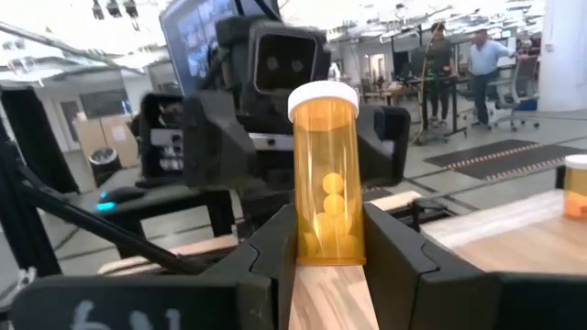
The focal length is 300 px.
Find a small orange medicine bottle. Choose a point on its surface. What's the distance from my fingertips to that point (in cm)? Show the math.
Where the fingertips would meet: at (326, 216), depth ≈ 10.9 cm
Small orange medicine bottle: at (323, 102), depth ≈ 10.6 cm
Forward = object depth - fingertip depth = 10.6 - 10.9 = -0.3 cm
Right of the fingertips ≈ -0.1 cm
Down from the fingertips ≈ -4.1 cm
Distance = √(forward² + right² + down²) = √((-0.3)² + (-0.1)² + (-4.1)²) = 4.1 cm
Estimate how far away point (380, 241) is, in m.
0.083
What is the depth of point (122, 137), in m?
4.248
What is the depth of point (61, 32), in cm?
398.7
